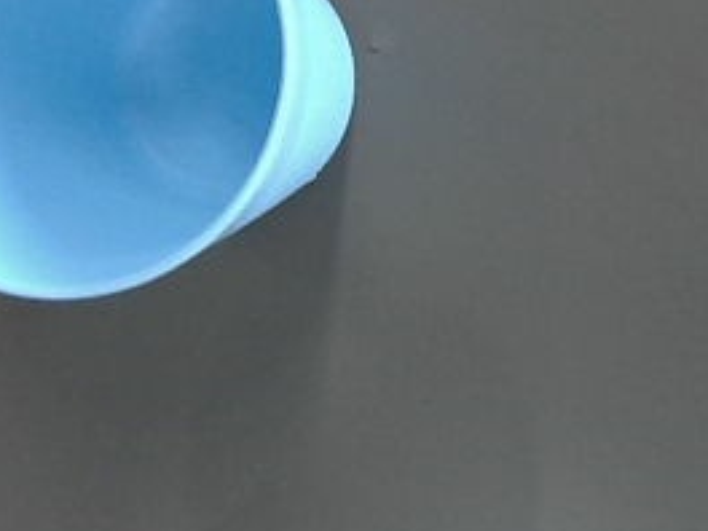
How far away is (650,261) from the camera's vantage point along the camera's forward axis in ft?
0.868

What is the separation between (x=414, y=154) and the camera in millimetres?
275

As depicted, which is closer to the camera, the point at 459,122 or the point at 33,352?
the point at 459,122

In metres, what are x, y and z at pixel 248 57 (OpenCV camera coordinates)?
(-0.023, -0.046, 0.280)

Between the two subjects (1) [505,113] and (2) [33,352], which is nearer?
(1) [505,113]

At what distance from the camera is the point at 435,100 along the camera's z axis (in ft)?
0.895

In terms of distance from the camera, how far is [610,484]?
271 mm

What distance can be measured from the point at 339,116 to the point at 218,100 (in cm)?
3.5

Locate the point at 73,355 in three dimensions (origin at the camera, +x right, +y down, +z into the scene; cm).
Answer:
(-6.3, 2.0, 29.8)

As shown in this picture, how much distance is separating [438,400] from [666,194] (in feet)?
0.223

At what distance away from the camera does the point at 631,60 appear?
262 mm

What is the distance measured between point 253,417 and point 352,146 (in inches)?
2.56

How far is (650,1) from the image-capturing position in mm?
259

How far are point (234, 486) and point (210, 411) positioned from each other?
1.8 centimetres

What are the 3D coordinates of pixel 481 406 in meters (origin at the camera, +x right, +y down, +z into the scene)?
(0.028, 0.031, 0.276)

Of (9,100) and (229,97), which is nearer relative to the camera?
(9,100)

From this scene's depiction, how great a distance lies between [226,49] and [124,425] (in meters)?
0.088

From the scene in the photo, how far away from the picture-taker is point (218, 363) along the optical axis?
290mm

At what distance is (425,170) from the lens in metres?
0.275

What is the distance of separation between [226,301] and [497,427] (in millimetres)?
67

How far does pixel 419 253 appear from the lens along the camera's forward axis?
0.277m
